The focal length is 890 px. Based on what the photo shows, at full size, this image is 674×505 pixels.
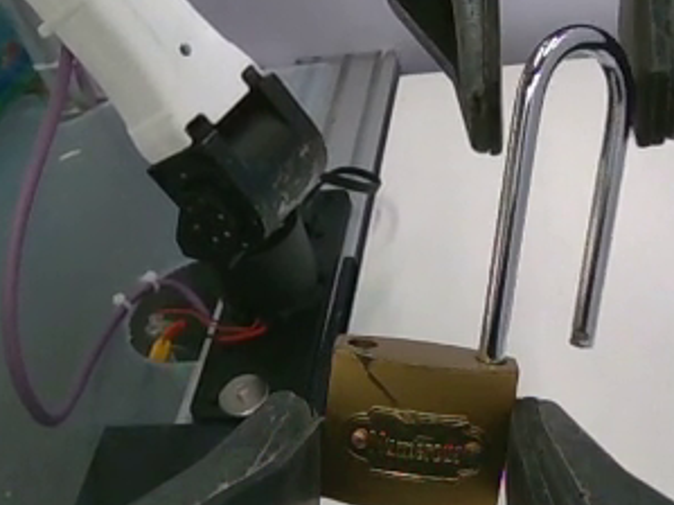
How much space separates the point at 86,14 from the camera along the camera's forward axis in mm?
450

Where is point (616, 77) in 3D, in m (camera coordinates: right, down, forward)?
(0.046, -0.029, 0.143)

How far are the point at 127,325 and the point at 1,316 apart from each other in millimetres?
96

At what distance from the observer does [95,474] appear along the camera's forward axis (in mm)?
517

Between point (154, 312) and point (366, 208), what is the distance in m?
0.161

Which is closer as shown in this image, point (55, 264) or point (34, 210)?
point (55, 264)

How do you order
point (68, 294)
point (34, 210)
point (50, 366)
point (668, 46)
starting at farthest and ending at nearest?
point (34, 210) > point (68, 294) > point (50, 366) > point (668, 46)

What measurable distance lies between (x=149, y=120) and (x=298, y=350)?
0.528ft

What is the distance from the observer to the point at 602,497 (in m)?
0.091

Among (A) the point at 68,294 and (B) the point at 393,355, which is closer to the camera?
(B) the point at 393,355

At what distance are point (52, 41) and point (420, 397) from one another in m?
0.736

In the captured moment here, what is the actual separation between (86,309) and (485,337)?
0.524 metres

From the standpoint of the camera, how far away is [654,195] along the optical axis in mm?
572

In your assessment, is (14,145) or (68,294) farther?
(14,145)

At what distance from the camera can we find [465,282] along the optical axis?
1.833 ft

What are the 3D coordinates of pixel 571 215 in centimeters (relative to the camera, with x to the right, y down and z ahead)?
(15.7, -2.5, 57.9)

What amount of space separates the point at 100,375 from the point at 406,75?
1.235ft

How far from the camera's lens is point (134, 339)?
0.596 meters

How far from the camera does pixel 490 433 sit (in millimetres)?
136

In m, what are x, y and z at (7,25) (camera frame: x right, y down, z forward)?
(-0.279, -0.193, 0.801)

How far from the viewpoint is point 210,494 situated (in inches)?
3.76

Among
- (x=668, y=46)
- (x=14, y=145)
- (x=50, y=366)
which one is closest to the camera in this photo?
(x=668, y=46)

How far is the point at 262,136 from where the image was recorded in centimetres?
48.2
